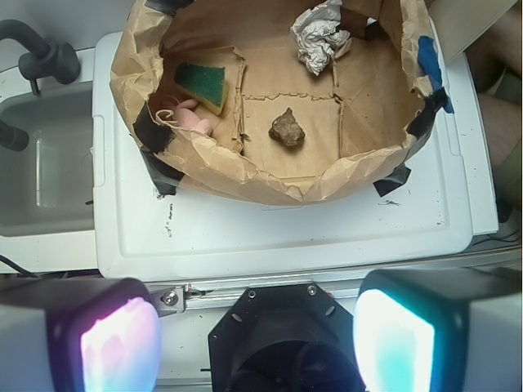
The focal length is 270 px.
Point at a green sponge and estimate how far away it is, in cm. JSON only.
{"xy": [200, 79], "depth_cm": 26.9}
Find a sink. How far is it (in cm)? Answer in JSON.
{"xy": [42, 162], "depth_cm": 37.0}
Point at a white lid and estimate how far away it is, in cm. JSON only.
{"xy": [286, 233], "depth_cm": 27.7}
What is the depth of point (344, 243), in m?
0.274
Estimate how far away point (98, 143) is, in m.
0.297
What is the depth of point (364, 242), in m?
0.274
